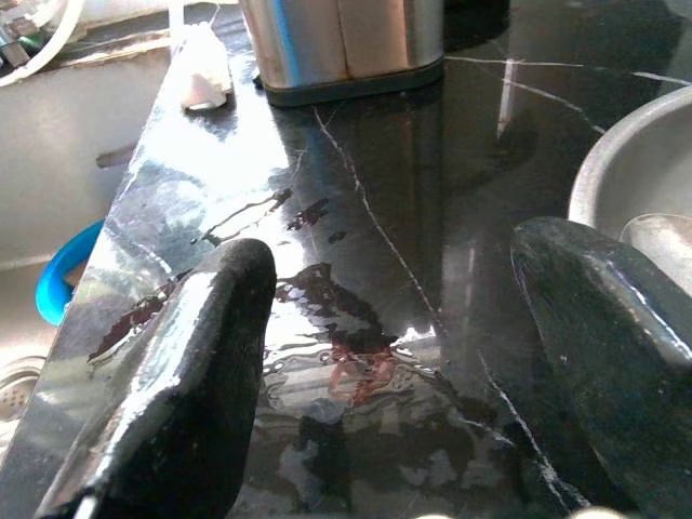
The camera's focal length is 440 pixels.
camera-nearest of pixel [561, 502] and pixel [90, 182]: pixel [561, 502]
line length pixel [108, 278] to pixel [313, 201]: 94 millimeters
pixel [108, 278] depth estimate: 179 millimeters
foreground pick, pixel [63, 69] vs pixel [197, 237]: pixel [197, 237]
pixel [290, 501] depth (from camera): 107 millimeters
real distance pixel [290, 501] to pixel [561, 502]: 65 millimeters
